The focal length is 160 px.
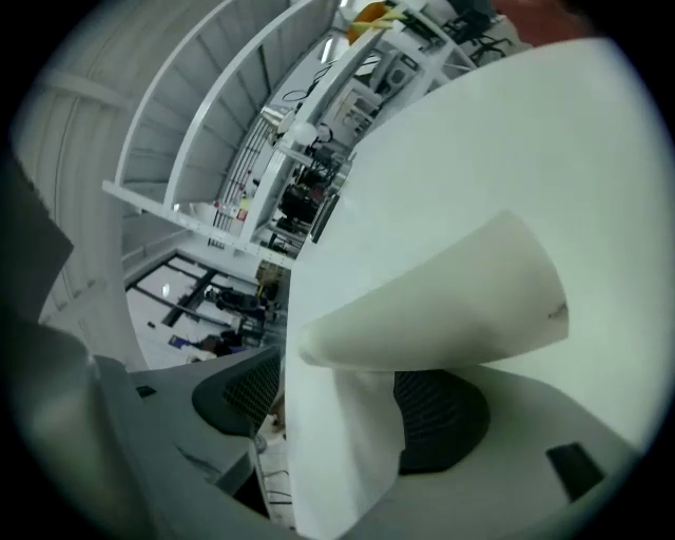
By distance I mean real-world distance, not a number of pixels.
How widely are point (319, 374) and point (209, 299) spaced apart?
370.7 cm

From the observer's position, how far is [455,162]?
11.1 centimetres

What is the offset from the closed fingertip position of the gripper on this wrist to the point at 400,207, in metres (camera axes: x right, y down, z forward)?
(0.079, -0.126, 0.064)

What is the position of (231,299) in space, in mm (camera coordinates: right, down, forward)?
(-1993, 531, 2659)

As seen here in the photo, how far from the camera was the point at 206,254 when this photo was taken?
4.878m

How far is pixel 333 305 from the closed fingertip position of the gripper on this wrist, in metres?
0.122

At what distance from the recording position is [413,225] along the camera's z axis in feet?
0.466

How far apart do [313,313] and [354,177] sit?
333mm

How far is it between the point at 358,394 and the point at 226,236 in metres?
0.729

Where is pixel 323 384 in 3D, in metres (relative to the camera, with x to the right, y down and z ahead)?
(-0.018, 0.141, 0.173)

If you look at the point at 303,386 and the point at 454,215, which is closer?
the point at 454,215

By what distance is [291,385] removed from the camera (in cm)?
24.4

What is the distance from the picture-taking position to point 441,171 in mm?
125

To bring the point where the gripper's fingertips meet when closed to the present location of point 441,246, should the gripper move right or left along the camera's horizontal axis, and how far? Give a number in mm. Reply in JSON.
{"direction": "right", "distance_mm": 85}

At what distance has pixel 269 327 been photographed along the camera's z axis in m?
3.525

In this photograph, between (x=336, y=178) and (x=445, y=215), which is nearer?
(x=445, y=215)

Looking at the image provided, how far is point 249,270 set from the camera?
5454 mm

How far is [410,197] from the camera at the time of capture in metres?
0.158

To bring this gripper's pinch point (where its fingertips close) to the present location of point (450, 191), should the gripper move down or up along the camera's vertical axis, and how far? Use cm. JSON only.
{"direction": "up", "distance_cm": 12.0}

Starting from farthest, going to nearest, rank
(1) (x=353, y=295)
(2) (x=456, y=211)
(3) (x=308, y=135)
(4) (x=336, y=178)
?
(4) (x=336, y=178), (3) (x=308, y=135), (1) (x=353, y=295), (2) (x=456, y=211)

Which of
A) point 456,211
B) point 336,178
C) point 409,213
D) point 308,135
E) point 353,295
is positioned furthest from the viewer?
point 336,178

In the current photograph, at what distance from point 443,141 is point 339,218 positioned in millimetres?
253

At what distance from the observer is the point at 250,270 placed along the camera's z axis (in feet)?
17.922

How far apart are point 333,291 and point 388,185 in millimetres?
178

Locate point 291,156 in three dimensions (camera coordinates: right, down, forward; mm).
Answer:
(-142, -351, 422)

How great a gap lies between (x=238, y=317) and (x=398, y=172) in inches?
148.58

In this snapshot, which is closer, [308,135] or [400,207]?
[400,207]
